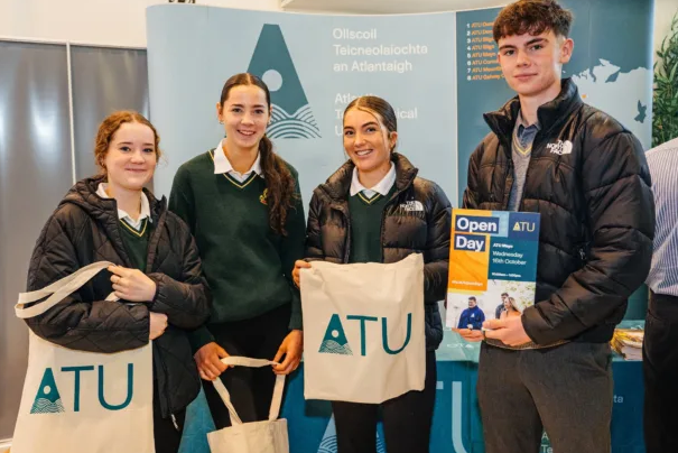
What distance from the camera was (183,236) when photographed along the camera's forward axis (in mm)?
1899

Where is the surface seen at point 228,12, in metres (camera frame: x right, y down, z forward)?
(-0.58, -1.12, 3.00)

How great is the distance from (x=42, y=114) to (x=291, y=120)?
152 cm

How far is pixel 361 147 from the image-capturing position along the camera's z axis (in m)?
1.97

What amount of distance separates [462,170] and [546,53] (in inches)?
65.0

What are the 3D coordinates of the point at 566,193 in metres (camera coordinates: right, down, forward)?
(0.63, -0.09, 1.60)

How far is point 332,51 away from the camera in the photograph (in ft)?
10.3

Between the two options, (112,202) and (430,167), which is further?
(430,167)

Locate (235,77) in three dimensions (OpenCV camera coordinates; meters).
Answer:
(-0.38, -0.54, 2.10)

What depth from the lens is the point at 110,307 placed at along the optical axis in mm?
1693

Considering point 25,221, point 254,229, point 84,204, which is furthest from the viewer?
point 25,221

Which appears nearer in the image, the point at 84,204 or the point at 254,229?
the point at 84,204

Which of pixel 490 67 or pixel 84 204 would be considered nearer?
pixel 84 204

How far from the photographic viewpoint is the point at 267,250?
2129 millimetres

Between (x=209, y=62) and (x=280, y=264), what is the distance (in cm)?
137

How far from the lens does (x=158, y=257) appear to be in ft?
5.95

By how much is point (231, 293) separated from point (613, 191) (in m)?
1.29

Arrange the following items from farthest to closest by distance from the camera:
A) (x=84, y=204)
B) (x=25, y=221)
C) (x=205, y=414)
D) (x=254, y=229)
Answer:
(x=25, y=221), (x=205, y=414), (x=254, y=229), (x=84, y=204)

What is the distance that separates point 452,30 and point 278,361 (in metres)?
2.08

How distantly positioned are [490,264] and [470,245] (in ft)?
0.26

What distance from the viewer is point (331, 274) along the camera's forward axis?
1906mm

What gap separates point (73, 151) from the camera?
3.42 metres

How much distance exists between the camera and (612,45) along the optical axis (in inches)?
120
